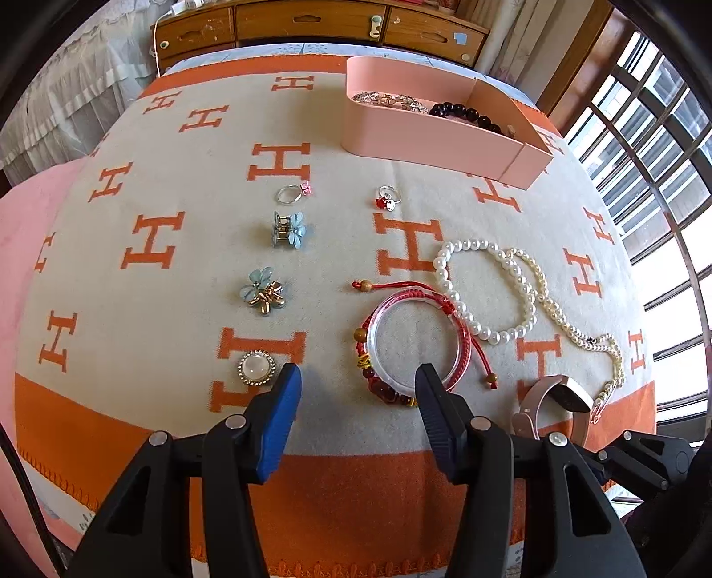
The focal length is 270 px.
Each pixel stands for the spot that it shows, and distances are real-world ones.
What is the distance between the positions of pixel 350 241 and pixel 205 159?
0.458 ft

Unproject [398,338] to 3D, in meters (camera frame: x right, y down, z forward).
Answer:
(0.023, 0.019, 0.142)

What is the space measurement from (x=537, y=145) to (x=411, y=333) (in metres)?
0.21

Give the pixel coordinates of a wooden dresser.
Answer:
[311,26]

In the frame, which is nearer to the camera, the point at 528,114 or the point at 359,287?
the point at 359,287

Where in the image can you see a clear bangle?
[418, 342]

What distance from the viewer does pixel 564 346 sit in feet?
0.51

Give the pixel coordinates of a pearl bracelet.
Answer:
(489,289)

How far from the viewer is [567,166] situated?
0.821 ft

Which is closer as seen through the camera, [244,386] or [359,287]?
[244,386]

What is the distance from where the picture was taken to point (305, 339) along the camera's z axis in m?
0.14

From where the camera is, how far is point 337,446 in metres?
0.12

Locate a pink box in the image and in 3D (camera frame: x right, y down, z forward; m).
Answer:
[426,138], at (0.053, -0.119, 0.168)

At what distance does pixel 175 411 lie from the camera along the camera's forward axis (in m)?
0.11

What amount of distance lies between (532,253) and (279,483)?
22.8cm

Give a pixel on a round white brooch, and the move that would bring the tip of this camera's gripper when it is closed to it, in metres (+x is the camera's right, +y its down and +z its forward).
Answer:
(256, 366), offset (-0.049, -0.003, -0.003)

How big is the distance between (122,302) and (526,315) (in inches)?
10.42

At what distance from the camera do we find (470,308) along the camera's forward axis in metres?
0.15

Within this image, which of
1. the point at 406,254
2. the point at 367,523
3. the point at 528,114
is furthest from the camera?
the point at 528,114

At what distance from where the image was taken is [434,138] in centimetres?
16.8

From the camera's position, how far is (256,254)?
5.89 inches

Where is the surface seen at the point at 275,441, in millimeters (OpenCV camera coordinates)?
(-26, 46, 78)
